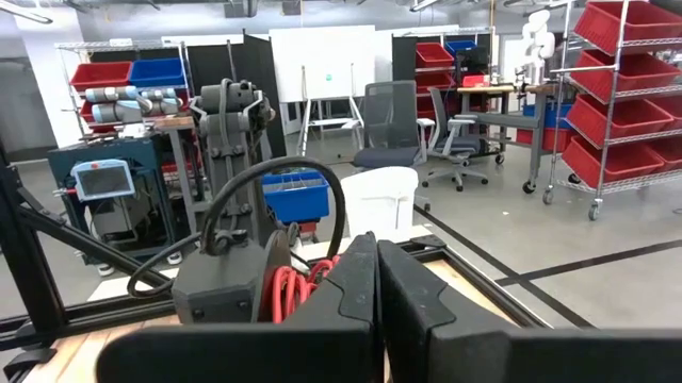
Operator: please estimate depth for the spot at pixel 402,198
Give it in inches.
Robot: It's 72.5 in away.
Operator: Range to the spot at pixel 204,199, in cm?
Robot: About 264.5 cm from the camera.
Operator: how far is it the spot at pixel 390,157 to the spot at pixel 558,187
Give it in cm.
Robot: Approximately 177.8 cm.
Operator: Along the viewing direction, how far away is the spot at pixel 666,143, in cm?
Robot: 280.9 cm from the camera.
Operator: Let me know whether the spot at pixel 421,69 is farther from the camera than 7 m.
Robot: no
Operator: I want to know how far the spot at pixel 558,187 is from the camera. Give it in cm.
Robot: Looks like 325.4 cm.
